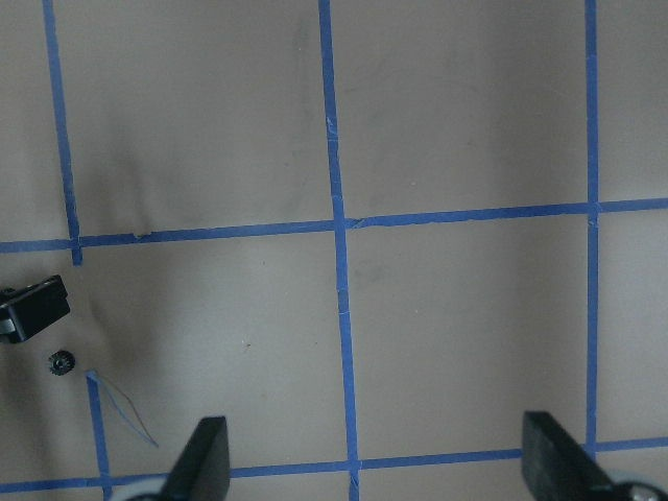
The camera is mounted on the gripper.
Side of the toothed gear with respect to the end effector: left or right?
Left
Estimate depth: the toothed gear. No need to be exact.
Approx. 46 centimeters
